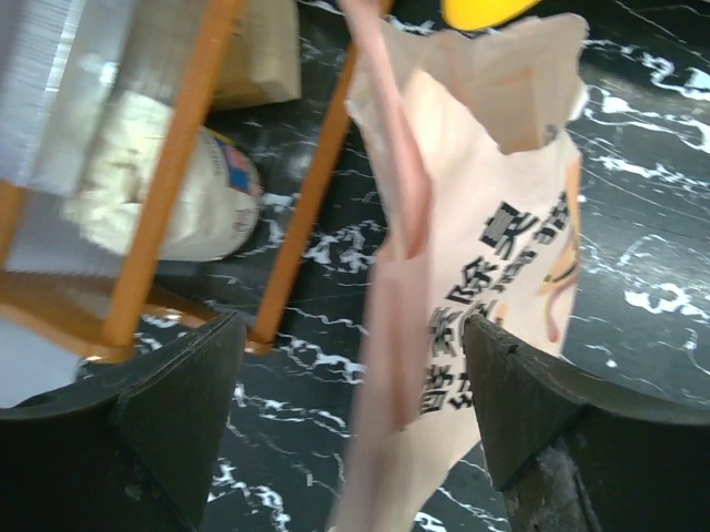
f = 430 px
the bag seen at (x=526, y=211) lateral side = right
